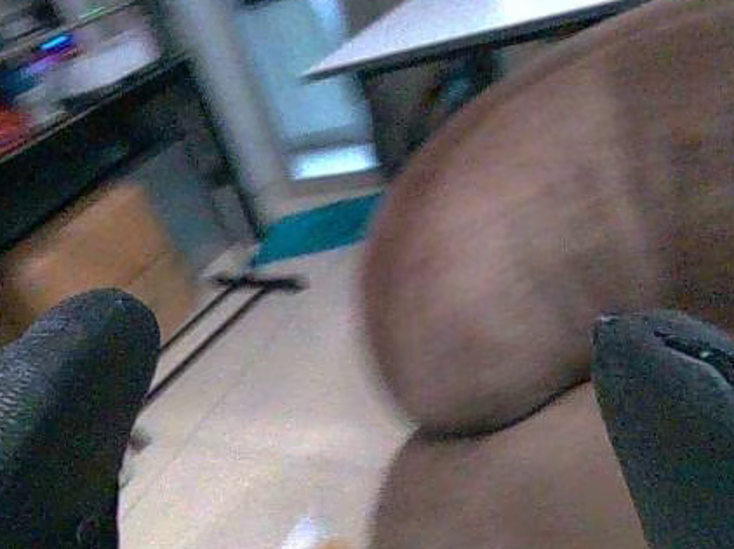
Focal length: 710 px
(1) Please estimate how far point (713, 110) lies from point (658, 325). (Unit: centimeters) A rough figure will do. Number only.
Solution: 70
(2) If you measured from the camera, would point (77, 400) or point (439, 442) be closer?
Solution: point (77, 400)
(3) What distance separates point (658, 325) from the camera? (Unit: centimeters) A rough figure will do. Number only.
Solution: 9
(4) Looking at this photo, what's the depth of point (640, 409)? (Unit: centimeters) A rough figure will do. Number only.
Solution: 9
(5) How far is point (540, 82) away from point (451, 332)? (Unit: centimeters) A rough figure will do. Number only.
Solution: 29
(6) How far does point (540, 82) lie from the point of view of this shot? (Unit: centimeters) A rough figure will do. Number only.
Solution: 78
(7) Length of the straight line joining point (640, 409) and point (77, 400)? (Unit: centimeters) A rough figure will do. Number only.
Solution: 7
